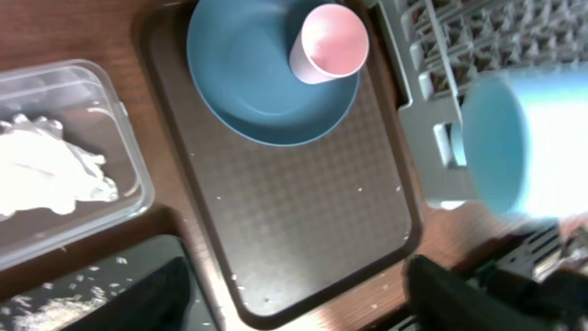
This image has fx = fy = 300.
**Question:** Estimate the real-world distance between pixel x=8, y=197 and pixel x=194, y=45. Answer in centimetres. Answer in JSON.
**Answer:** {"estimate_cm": 21.5}

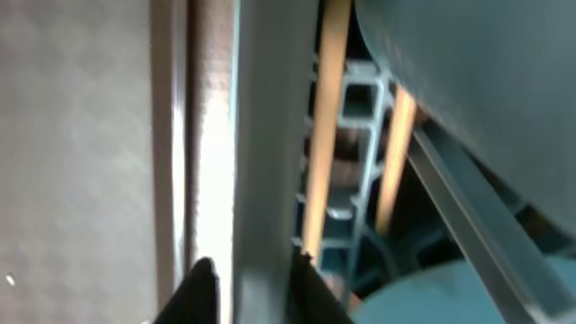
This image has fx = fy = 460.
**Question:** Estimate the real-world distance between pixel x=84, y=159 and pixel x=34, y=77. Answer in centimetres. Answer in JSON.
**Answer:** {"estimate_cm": 3.7}

